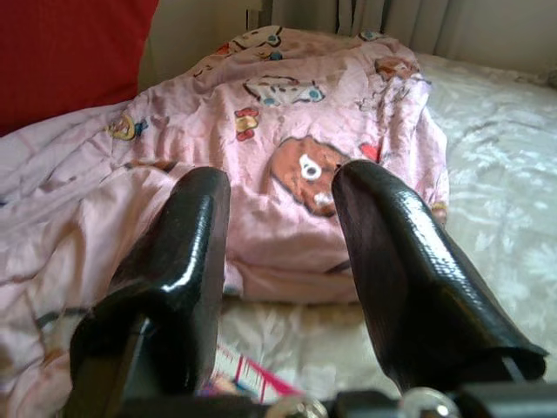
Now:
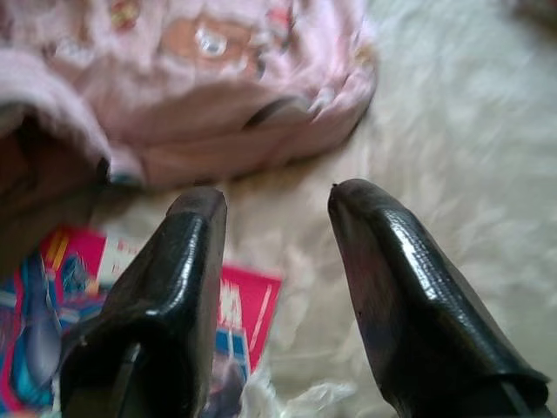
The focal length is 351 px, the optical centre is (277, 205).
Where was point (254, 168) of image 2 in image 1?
[326, 301]
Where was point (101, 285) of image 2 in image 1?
hidden
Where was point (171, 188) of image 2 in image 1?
[259, 301]
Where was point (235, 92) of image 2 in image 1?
[326, 244]
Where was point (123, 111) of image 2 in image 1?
[241, 238]
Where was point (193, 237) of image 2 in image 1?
on the gripper
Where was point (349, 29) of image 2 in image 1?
[429, 178]
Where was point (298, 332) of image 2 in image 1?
out of view
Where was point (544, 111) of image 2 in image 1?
out of view
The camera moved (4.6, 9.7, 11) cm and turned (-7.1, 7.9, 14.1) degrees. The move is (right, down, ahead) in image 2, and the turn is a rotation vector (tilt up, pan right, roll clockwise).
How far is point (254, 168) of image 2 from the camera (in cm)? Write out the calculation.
In image 1: (326, 301)
Lens distortion: small
Corrected for the turn = (326, 301) rotated by (7.1, -7.9, -14.1) degrees = (293, 247)
Parallax in y = 247 - 168 = 79 px
Pixels from centre = 247 - 205 = 42 px
Depth = (focal length · move down - pixels from centre · move ahead) / parallax = (351 · 9.7 - 42 · 11) / 79 = (3404.7 - 462) / 79 = 2942.7 / 79 = 37.2 cm
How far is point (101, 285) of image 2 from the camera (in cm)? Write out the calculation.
In image 1: hidden, so can't triangulate
Depth ≈ 27.7 cm
